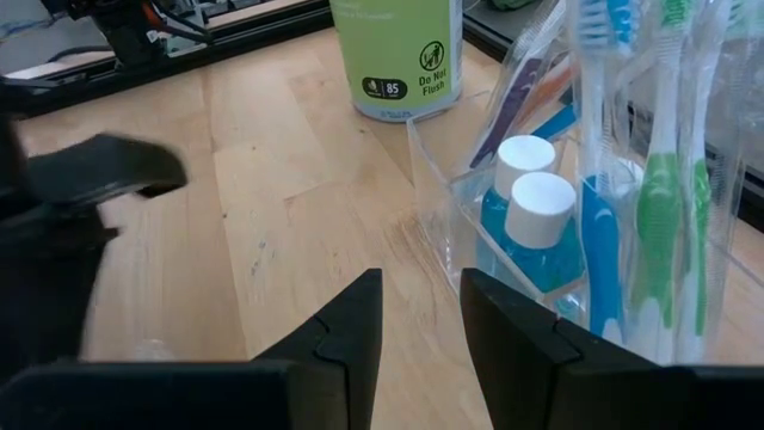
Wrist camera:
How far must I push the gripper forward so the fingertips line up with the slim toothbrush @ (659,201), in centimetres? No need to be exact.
2
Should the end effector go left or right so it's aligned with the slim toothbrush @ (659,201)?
right
